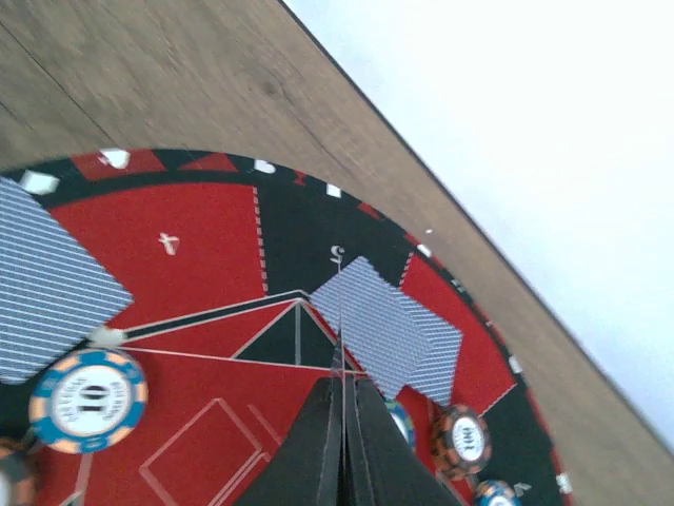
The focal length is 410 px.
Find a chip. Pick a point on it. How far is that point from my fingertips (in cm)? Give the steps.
Where the fingertips would meet: at (341, 401), depth ≈ 9.5 cm
Chip: at (90, 400), depth ≈ 16.8 cm
Forward = object depth - fingertip depth = 16.8 - 9.5 = 7.3 cm
Right of the fingertips ≈ -10.2 cm
Down from the fingertips ≈ 2.6 cm
Total distance = sqrt(forward^2 + right^2 + down^2) = sqrt(7.3^2 + (-10.2)^2 + 2.6^2) = 12.8 cm
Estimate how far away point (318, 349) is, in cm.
25.6
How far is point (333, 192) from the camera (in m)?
0.32
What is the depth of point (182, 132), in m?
0.27
